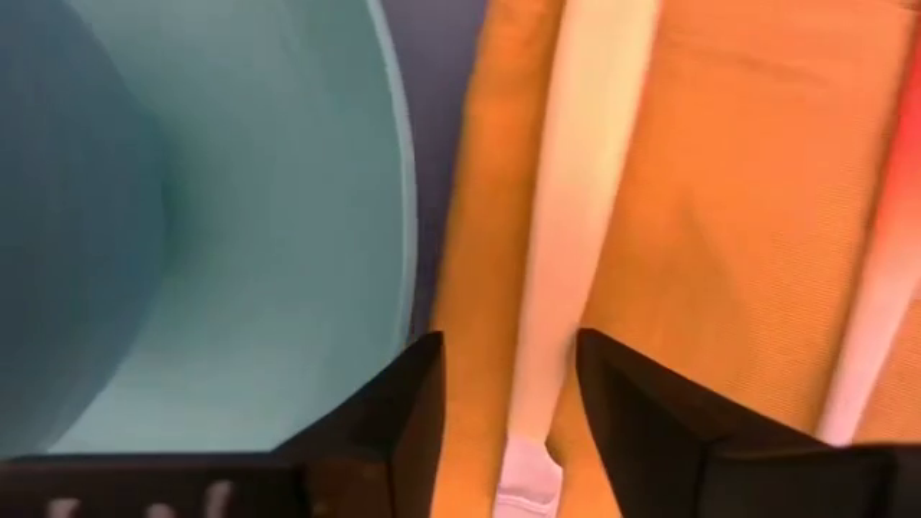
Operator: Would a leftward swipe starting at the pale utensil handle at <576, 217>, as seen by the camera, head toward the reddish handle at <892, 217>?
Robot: no
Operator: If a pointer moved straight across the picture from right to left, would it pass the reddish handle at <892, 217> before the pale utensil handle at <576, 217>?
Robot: yes
